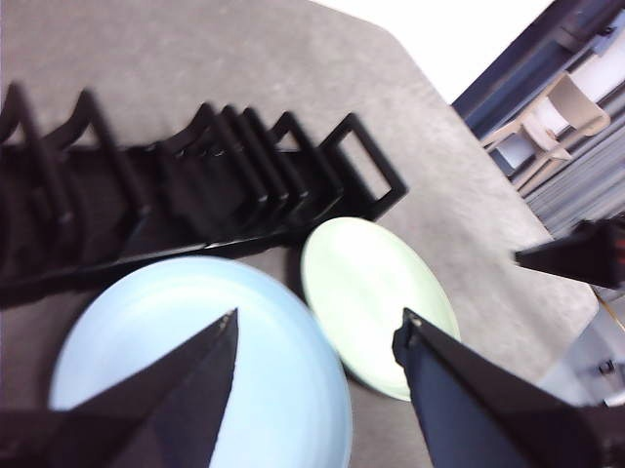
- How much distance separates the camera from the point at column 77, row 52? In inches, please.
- About 16.7in
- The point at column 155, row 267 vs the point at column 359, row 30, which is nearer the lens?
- The point at column 155, row 267
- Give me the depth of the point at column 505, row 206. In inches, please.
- About 34.3in
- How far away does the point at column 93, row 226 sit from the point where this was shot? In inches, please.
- About 12.6in
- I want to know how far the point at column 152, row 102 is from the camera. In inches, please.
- About 17.5in
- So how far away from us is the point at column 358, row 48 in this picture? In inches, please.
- About 35.0in
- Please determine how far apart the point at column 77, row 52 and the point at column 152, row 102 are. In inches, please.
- About 3.1in
